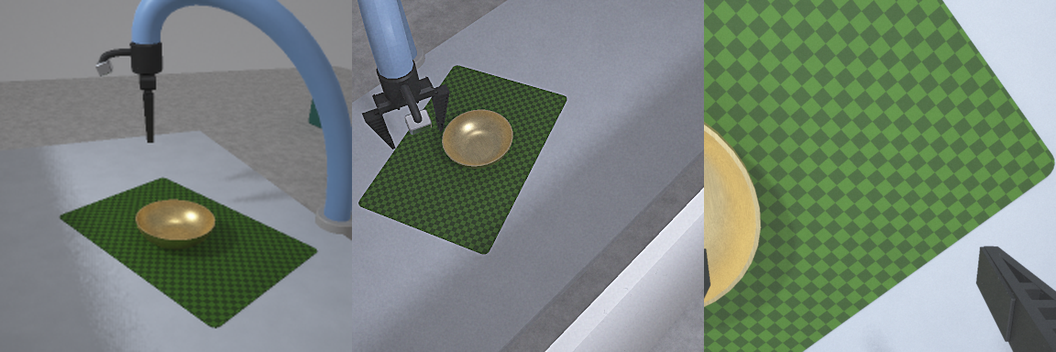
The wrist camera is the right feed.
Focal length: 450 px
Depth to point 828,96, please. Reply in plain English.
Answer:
Roughly 31.1 cm from the viewpoint.
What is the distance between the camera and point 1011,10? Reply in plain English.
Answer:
Somewhere near 30.7 cm.
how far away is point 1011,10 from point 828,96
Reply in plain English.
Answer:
Roughly 13.3 cm in a straight line.
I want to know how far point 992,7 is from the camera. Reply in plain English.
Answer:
It's roughly 30.4 cm from the lens.
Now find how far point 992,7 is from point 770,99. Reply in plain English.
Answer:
approx 16.1 cm
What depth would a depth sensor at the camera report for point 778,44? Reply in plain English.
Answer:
29.4 cm from the camera.
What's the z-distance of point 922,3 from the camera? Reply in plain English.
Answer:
Roughly 29.6 cm.
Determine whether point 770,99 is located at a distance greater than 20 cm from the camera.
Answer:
Yes
